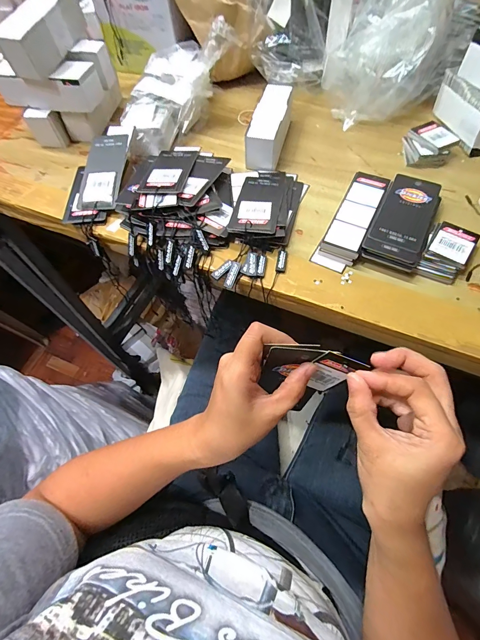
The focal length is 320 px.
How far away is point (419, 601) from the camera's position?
21.8 centimetres

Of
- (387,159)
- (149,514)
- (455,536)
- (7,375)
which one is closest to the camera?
(149,514)

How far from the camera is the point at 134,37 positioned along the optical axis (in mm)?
520

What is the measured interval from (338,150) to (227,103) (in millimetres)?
194

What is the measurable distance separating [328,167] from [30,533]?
48.5cm

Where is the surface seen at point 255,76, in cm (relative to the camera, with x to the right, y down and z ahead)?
(2.4, -39.2, 52.3)

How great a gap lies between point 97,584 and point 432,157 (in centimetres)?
52.4

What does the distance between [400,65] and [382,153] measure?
0.095m

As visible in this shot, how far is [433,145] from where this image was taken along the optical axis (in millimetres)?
397

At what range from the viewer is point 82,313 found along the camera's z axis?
745mm

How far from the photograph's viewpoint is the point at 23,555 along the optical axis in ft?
0.746

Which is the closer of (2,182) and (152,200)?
(152,200)

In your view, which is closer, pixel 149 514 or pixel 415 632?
pixel 415 632

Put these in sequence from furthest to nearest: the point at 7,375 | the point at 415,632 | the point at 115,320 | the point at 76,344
the point at 76,344 > the point at 115,320 > the point at 7,375 > the point at 415,632

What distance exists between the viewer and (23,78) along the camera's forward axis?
0.401m

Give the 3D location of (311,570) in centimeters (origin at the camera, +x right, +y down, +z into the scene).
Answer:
(7.0, 24.7, 31.9)

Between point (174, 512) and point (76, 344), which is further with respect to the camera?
point (76, 344)

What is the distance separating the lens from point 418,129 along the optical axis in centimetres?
41.5

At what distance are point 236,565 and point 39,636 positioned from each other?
146mm

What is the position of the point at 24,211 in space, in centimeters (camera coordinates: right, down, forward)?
(-27.3, -13.8, 41.2)

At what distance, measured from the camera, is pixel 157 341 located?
1.118 m

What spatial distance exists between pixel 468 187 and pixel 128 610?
50.9cm

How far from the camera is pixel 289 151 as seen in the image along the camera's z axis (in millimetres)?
439
